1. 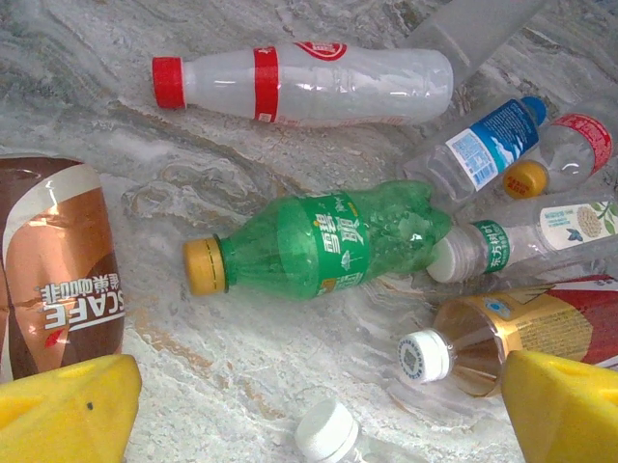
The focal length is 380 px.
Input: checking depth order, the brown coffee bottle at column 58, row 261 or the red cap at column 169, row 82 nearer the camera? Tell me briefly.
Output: the brown coffee bottle
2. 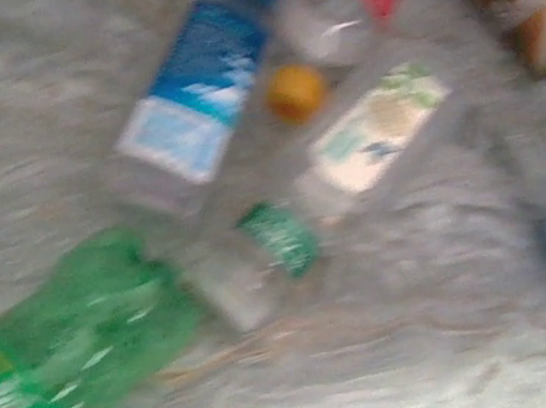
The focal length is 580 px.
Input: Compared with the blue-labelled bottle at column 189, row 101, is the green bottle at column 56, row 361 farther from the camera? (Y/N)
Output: N.
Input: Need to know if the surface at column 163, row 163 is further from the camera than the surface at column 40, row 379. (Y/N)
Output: Y.
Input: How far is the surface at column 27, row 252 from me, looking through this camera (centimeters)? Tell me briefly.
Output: 26.8 centimetres, roughly.
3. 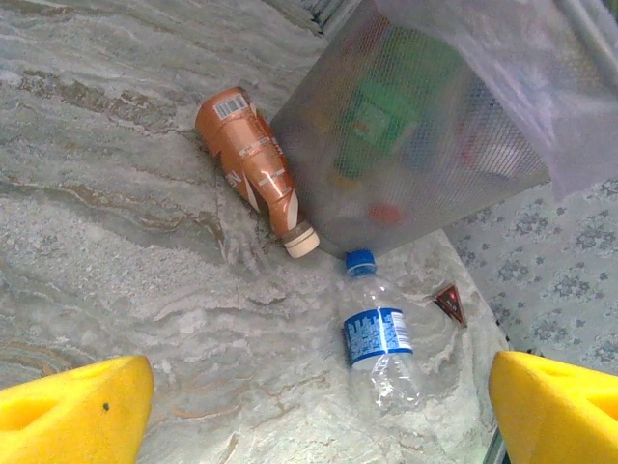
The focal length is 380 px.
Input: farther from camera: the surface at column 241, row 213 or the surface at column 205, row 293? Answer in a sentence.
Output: My answer is the surface at column 241, row 213.
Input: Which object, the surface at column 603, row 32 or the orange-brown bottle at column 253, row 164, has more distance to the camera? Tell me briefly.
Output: Probably the orange-brown bottle at column 253, row 164.
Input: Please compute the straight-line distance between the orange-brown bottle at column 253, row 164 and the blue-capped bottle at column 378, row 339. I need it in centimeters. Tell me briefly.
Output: Approximately 18.9 centimetres.
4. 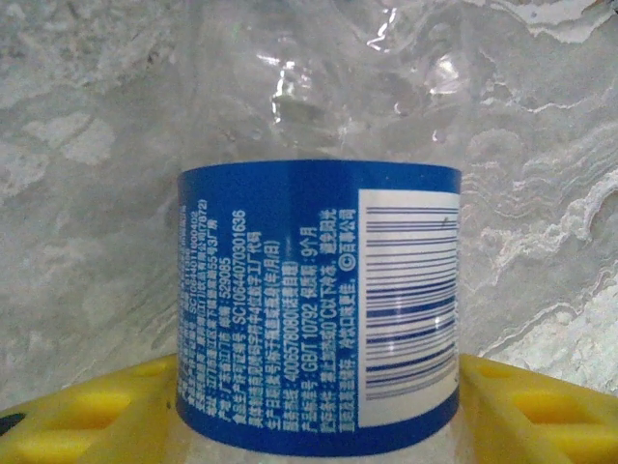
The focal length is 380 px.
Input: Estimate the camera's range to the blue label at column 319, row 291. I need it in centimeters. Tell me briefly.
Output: About 5.6 centimetres.
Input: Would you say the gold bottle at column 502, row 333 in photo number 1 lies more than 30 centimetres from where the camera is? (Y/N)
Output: N.
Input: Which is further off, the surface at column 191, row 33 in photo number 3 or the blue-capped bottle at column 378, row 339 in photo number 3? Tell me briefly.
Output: Farther: the surface at column 191, row 33 in photo number 3
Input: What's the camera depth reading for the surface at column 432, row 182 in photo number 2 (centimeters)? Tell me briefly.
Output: About 34.6 centimetres.
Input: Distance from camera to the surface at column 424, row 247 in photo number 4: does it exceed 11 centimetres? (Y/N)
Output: N.
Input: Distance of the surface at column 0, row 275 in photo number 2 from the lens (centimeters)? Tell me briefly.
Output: 26.0 centimetres from the camera.
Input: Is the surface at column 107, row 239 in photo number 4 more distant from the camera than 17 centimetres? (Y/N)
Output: N.
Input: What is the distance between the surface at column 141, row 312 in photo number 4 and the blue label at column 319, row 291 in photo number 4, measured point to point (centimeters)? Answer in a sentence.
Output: They're about 5.9 centimetres apart.
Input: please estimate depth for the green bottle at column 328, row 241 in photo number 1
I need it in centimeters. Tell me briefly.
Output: 19.9 centimetres or so.
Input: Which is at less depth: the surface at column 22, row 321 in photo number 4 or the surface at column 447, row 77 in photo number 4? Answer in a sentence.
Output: That would be the surface at column 22, row 321 in photo number 4.
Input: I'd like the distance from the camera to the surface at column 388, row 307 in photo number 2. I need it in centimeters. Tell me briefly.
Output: Roughly 30.9 centimetres.
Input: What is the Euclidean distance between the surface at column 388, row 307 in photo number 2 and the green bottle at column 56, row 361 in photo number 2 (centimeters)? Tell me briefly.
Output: Just about 17.6 centimetres.
